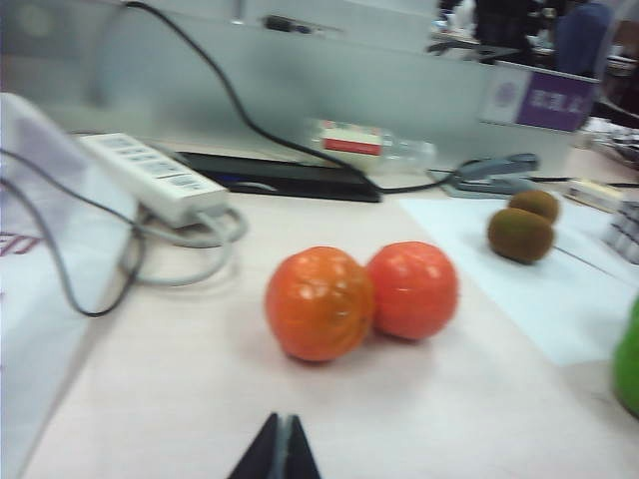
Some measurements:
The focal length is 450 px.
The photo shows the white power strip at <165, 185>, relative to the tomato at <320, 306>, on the left.
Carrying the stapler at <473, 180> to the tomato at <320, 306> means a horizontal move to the left in the frame.
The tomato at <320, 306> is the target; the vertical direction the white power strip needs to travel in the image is down.
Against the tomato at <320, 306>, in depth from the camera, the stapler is farther.
